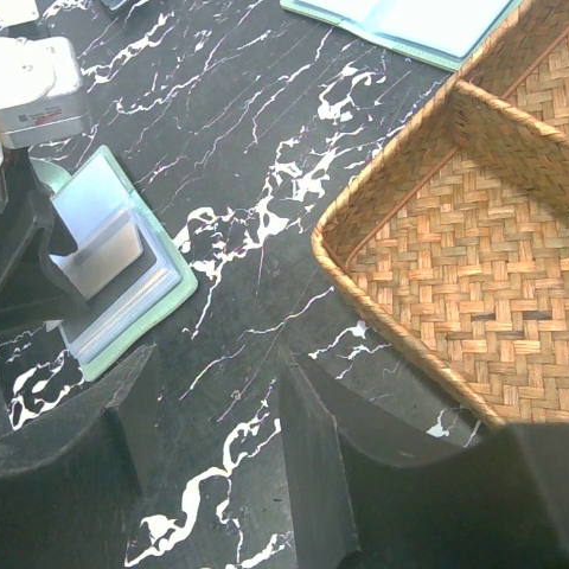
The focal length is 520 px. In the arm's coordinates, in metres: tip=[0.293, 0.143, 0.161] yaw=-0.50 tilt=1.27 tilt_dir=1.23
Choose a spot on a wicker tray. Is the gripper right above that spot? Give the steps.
Wicker tray: pixel (535, 277)
Where the gripper would land: (338, 412)
Offset right in the image ~ 0.104 m
Offset up in the image ~ 0.057 m
Image right, in the arm's axes = (cos(yaw), sin(yaw)) = (cos(-0.50), sin(-0.50)) = (0.878, -0.479)
Image up, in the arm's axes = (-sin(yaw), cos(yaw)) = (0.479, 0.878)
Move = offset right * image right + offset up * image up = 0.104 * (0.878, -0.479) + 0.057 * (0.479, 0.878) = (0.119, 0.000) m
Goal = tip + move = (0.293, 0.143) + (0.119, 0.000) = (0.412, 0.143) m
Length of the move = sqrt(0.119**2 + 0.000**2) = 0.119 m
Lined up (within 0.02 m)? 0.119 >= 0.02, so no
